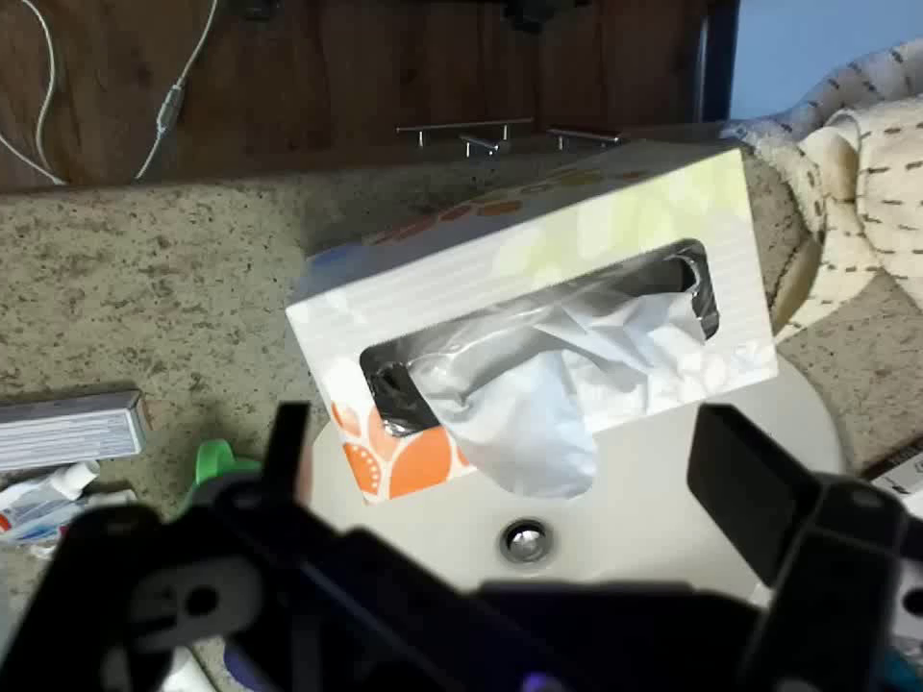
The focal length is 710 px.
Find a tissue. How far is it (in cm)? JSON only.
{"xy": [556, 366], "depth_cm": 33.8}
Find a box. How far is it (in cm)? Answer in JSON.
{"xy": [64, 431], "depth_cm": 46.4}
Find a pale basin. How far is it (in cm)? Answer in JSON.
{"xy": [633, 531], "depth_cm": 66.8}
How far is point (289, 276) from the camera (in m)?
0.461
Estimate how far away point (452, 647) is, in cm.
7.5
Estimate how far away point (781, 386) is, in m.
0.503
